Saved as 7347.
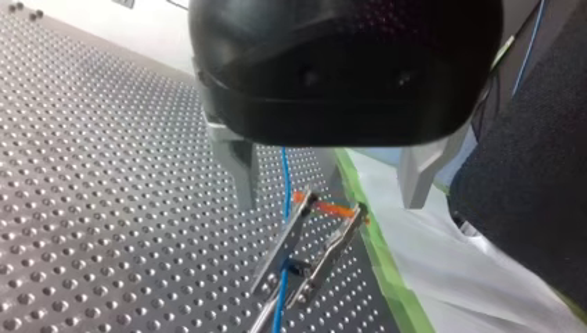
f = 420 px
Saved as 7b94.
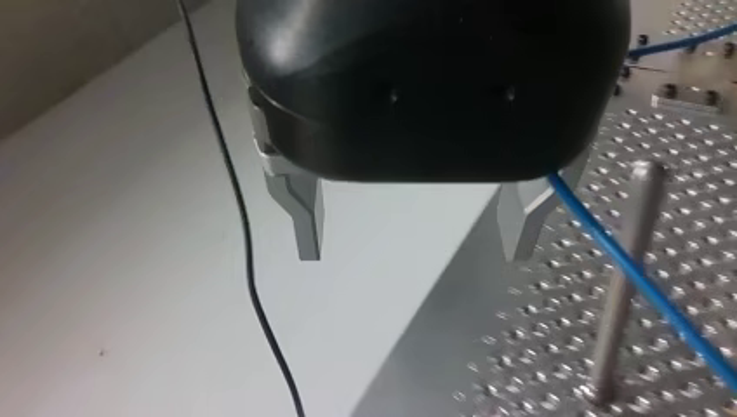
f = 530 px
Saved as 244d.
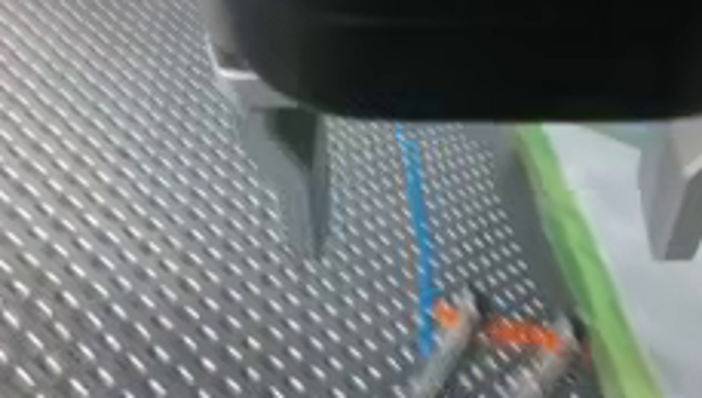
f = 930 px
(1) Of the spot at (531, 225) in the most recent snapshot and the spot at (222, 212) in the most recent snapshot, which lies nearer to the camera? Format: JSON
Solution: {"result": "spot at (222, 212) in the most recent snapshot"}
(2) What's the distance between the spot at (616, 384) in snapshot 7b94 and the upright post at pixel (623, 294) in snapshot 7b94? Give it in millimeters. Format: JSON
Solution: {"result_mm": 85}
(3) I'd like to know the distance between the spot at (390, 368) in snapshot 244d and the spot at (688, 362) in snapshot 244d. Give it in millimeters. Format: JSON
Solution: {"result_mm": 231}
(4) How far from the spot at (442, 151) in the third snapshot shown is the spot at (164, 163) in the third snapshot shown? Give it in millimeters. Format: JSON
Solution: {"result_mm": 239}
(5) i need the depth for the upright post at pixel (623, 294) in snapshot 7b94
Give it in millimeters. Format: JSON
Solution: {"result_mm": 227}
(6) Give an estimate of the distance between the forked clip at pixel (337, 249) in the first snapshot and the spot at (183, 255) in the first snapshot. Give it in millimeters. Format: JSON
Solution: {"result_mm": 207}
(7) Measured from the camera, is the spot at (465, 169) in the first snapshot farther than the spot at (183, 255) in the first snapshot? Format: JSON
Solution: {"result": true}
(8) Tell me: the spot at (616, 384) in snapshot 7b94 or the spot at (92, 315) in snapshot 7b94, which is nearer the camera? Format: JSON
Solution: {"result": "spot at (616, 384) in snapshot 7b94"}
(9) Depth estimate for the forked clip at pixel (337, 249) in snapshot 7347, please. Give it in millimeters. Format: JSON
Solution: {"result_mm": 196}
